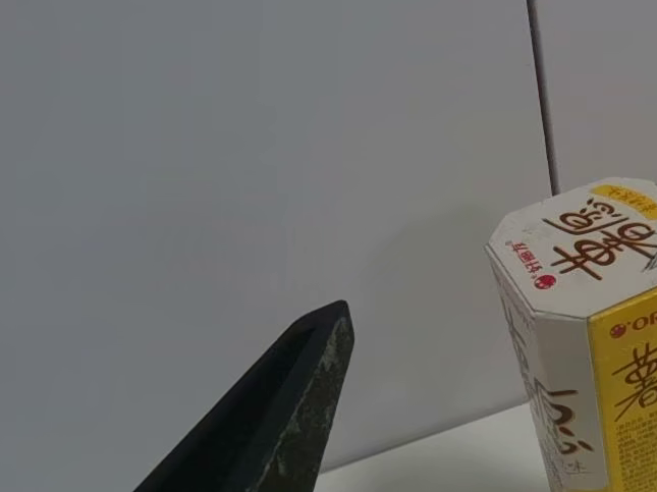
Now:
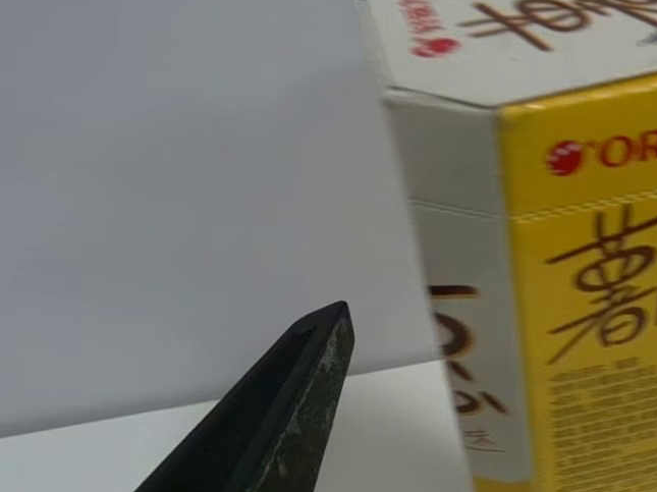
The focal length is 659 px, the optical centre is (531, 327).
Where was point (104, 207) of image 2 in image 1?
[244, 341]
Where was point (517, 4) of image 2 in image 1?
[575, 246]
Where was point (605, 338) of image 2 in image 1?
[642, 403]
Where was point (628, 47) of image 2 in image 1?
[638, 273]
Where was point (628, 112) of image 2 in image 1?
[644, 307]
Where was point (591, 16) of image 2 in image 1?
[614, 252]
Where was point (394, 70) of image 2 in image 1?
[529, 299]
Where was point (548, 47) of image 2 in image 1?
[599, 276]
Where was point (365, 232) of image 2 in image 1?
[430, 328]
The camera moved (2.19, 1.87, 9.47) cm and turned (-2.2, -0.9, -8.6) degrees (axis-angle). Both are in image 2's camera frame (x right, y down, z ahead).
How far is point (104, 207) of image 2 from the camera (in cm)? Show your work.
Match in image 1: (244, 341)
Lens distortion: small
Without the rotation = (244, 341) rotated by (2.2, 0.9, 8.6) degrees = (259, 274)
Parallax in x = 259 − 104 = 155 px
Pixels from centre = 259 − 531 = -272 px
Depth = (focal length × move right − pixels from centre × move ahead) / parallax = (659 × 2.19 − (-272) × 9.47) / 155 = (1443.21 − (-2575.84)) / 155 = 4019.05 / 155 = 25.9 cm
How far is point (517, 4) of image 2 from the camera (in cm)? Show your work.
Match in image 1: (575, 246)
Lens distortion: small
Without the rotation = (575, 246) rotated by (2.2, 0.9, 8.6) degrees = (599, 228)
Parallax in y = 228 − 4 = 224 px
Pixels from centre = 228 − 327 = -99 px
Depth = (focal length × move down − pixels from centre × move ahead) / parallax = (659 × 1.87 − (-99) × 9.47) / 224 = (1232.33 − (-937.53)) / 224 = 2169.86 / 224 = 9.7 cm
